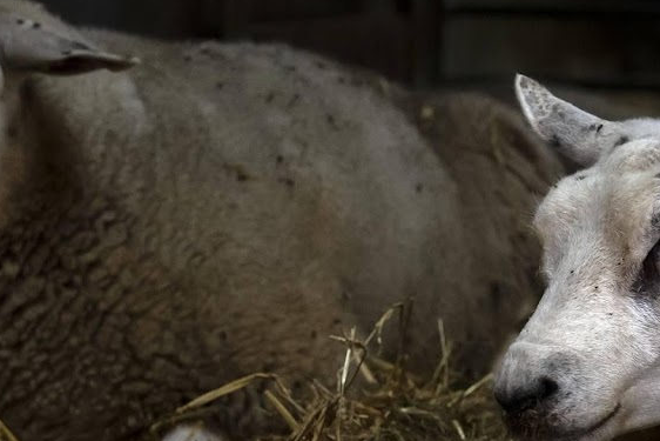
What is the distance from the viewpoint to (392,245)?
493cm

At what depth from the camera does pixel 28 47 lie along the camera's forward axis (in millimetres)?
4340

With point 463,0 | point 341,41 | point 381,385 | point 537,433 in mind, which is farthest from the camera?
point 463,0

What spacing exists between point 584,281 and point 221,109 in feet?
6.79

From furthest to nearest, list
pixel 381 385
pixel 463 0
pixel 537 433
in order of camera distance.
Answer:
1. pixel 463 0
2. pixel 381 385
3. pixel 537 433

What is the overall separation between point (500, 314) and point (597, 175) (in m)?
2.19

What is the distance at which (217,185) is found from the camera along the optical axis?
15.2 ft

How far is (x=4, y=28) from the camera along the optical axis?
14.3 feet

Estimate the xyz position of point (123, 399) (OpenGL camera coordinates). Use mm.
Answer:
(-585, -507, -4344)

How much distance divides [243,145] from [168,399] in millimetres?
881

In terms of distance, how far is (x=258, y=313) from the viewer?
4439 millimetres

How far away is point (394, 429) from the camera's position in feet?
12.6

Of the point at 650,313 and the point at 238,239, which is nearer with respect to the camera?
the point at 650,313

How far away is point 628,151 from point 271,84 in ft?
6.92

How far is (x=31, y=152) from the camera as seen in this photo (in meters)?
4.46

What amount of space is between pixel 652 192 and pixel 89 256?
76.6 inches

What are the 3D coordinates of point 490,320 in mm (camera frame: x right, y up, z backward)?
(554, -345, -5261)

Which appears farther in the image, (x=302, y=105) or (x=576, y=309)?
(x=302, y=105)

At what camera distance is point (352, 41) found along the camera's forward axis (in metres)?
7.65

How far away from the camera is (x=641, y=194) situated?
3.03 m

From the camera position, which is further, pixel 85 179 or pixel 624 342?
pixel 85 179

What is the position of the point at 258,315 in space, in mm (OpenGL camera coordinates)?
(-206, -276, -4438)

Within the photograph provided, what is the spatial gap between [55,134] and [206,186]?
47cm
